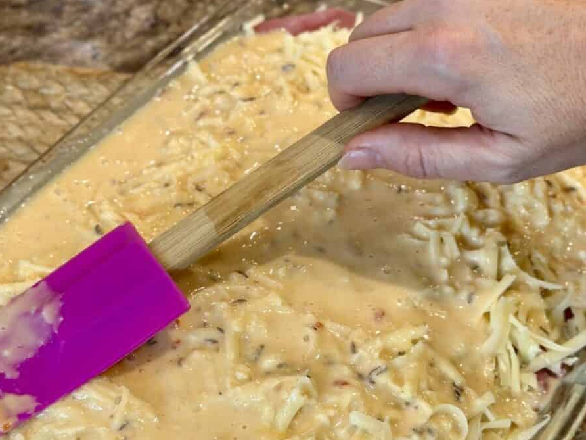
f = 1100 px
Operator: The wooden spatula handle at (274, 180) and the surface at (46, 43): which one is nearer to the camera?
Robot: Of the surface at (46, 43) and the wooden spatula handle at (274, 180), the one nearer the lens is the wooden spatula handle at (274, 180).
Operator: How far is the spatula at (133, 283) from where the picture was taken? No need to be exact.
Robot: The depth of the spatula at (133, 283) is 46 cm.
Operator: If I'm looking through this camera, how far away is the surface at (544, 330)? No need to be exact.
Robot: The depth at the surface at (544, 330) is 50 cm.
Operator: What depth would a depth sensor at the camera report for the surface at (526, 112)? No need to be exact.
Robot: In camera coordinates, the surface at (526, 112) has a depth of 40 cm.
